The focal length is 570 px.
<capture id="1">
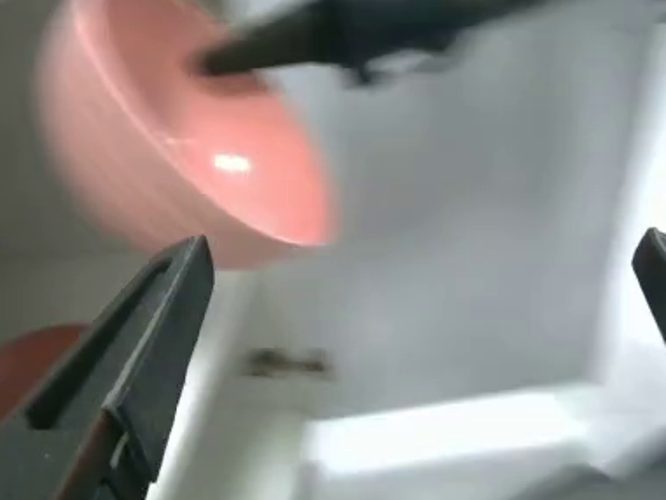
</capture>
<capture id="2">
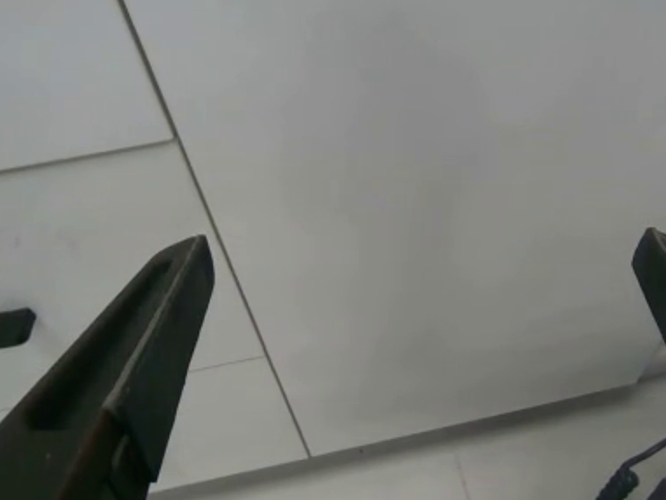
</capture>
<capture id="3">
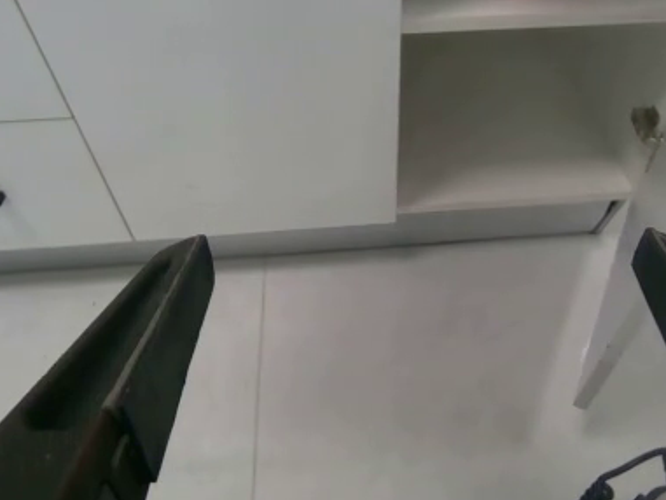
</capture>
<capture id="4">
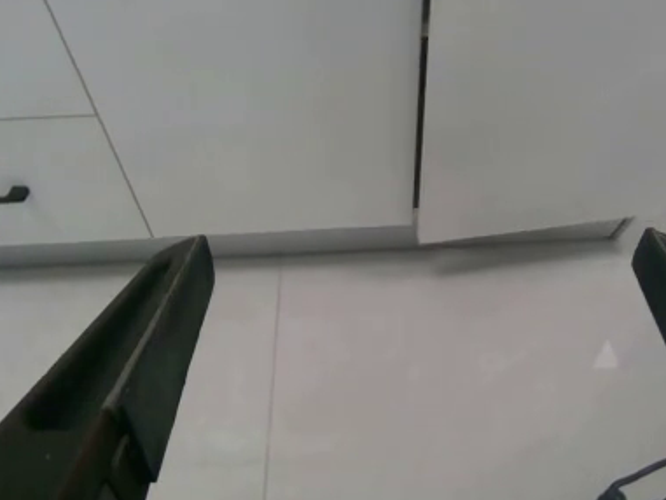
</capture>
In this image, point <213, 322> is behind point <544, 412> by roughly 133 mm.
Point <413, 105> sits 702 mm from the camera.
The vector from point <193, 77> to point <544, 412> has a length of 625 mm.
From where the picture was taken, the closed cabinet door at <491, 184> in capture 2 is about 350 mm away.
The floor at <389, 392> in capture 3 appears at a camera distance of 789 mm.
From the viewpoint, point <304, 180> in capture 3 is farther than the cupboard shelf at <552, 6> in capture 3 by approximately 126 mm.
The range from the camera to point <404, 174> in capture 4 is 784 mm.
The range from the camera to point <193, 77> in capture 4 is 671 mm.
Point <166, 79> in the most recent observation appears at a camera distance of 671 mm.
